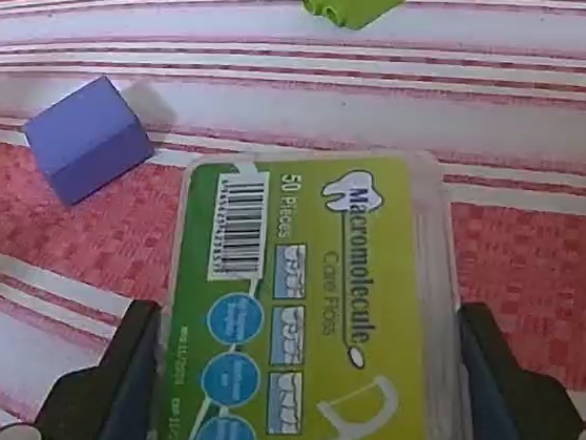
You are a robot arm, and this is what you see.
Input: One statement says the blue cube at [89, 139] is right of the image centre; another says it is left. Which should be rejected, the second or the first?
Output: the first
Input: Looking at this photo's reflection in a mirror, which side of the picture is the blue cube at [89, 139] on, left or right?
Output: right
